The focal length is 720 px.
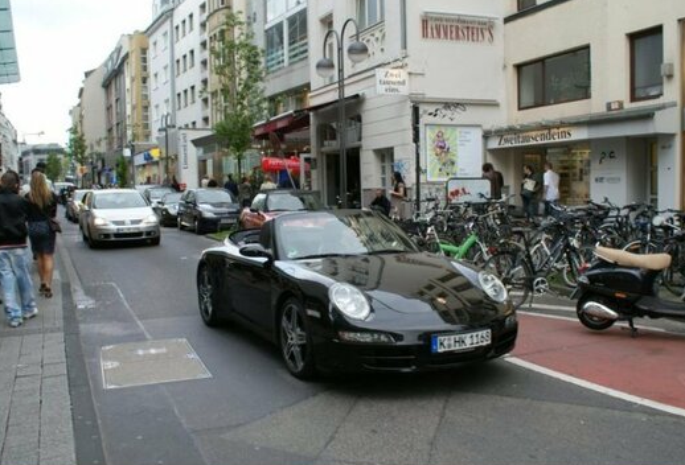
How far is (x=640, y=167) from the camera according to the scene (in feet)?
56.4

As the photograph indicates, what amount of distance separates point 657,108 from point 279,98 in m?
20.6

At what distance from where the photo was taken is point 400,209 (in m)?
18.8

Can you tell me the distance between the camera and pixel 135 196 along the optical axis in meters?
19.5

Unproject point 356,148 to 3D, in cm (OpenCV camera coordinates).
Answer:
(47, -285, 2446)

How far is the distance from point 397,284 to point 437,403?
103 centimetres

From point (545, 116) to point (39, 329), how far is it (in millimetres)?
15332

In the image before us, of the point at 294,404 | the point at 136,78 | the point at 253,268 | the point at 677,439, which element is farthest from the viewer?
the point at 136,78

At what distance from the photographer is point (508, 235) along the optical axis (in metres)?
11.5

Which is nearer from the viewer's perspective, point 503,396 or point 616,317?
point 503,396

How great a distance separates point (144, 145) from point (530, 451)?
67.0m

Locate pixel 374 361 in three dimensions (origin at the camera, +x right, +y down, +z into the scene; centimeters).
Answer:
(24, 95, 533)

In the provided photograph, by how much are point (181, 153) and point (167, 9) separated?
16356mm

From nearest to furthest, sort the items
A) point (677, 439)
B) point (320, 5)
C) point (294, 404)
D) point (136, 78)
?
point (677, 439), point (294, 404), point (320, 5), point (136, 78)

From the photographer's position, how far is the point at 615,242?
11219 millimetres

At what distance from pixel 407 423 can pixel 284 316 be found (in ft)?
5.75

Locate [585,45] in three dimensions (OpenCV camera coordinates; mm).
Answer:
(6169, -4757, 18266)

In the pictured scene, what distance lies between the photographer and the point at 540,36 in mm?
19936

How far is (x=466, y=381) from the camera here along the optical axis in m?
5.82

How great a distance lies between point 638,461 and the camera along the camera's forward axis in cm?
410

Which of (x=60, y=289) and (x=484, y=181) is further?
(x=484, y=181)

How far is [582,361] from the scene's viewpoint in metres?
6.41
